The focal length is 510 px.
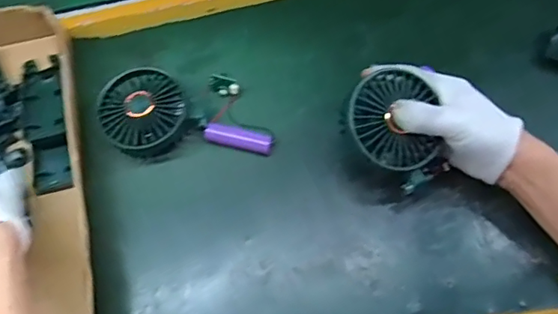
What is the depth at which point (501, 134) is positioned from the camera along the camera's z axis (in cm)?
41.6

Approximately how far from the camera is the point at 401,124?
415 millimetres

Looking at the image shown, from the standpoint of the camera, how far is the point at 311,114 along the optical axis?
0.54 meters

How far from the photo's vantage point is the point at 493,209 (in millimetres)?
462

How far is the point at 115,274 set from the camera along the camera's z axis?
476mm

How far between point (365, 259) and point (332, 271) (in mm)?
32

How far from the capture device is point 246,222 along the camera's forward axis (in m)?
0.49

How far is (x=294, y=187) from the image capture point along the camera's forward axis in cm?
50.1

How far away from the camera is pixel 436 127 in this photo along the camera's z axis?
1.365 ft

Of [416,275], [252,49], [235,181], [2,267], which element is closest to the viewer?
[2,267]

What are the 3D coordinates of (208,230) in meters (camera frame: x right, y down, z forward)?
(-0.067, 0.070, 0.489)

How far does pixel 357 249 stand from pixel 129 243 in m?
0.21

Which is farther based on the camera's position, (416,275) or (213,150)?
(213,150)

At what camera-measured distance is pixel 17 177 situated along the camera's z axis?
462 millimetres

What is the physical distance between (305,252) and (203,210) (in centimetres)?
10.8

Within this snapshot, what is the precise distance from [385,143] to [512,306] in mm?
179

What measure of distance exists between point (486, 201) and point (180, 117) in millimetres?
292

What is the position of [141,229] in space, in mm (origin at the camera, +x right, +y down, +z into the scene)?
(-133, 70, 493)

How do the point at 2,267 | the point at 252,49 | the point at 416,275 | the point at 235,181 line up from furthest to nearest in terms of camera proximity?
the point at 252,49 > the point at 235,181 > the point at 416,275 > the point at 2,267

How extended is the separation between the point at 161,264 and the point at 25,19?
0.948 feet

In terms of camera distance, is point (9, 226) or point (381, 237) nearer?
point (9, 226)

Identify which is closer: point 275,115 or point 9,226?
point 9,226

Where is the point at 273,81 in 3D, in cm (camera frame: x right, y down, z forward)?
(-0.6, -8.0, 54.1)
